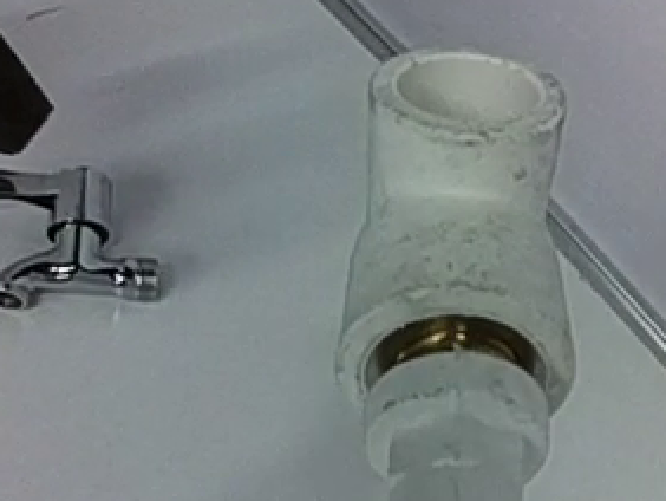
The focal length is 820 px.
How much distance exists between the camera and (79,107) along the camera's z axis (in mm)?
434

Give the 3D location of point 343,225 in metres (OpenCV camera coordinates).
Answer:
(0.006, -0.013, 0.439)

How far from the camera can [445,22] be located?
55.0 centimetres

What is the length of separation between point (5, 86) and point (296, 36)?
1.182 feet

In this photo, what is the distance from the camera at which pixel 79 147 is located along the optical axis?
417 mm

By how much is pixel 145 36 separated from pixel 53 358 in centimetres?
22.7

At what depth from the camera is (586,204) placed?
513 mm

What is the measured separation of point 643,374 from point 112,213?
0.301 m

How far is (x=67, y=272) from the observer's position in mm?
354

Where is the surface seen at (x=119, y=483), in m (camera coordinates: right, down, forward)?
(-0.089, 0.093, 0.317)

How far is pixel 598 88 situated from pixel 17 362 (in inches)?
14.40

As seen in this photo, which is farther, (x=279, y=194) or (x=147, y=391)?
(x=279, y=194)

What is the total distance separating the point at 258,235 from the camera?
1.369 feet

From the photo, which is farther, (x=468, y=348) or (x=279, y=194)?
(x=279, y=194)

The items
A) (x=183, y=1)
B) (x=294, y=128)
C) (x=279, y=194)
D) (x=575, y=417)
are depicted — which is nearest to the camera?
(x=575, y=417)

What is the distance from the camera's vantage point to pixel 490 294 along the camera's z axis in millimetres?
125

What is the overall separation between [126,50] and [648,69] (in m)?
0.311

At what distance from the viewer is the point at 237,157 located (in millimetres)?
447

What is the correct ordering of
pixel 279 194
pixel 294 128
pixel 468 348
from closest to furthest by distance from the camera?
pixel 468 348 → pixel 279 194 → pixel 294 128

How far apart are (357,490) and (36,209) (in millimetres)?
205

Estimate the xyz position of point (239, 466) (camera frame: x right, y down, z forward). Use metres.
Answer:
(-0.041, 0.091, 0.337)

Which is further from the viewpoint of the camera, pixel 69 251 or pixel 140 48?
pixel 140 48

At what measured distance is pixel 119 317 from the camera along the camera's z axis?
0.364 meters
